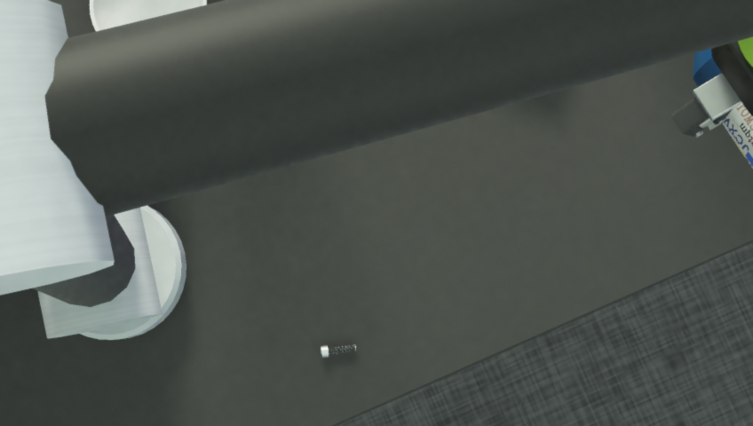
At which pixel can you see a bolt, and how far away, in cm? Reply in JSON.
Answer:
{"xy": [331, 351], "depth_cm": 117.1}

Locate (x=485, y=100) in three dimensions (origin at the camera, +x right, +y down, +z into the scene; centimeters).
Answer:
(4.2, -4.3, 56.3)

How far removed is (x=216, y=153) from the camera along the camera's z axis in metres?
0.523

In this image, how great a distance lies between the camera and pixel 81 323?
1044mm

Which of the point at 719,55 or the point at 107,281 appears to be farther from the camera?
the point at 107,281

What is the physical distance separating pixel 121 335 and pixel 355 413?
7.72 inches

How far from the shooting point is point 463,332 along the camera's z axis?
1.177 metres

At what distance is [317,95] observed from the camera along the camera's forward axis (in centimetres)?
52.7

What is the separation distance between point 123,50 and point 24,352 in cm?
71.6

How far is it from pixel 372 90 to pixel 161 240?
25.30 inches

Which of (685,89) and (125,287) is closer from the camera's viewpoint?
(125,287)

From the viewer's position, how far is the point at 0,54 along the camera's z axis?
1.605 ft

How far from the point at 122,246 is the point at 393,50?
40.7cm

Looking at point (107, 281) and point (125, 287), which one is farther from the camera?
point (125, 287)

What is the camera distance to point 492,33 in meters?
0.546

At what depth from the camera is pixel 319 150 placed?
0.547 meters

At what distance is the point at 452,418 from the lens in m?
1.817

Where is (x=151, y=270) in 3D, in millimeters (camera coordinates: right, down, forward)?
(-167, 42, 1084)
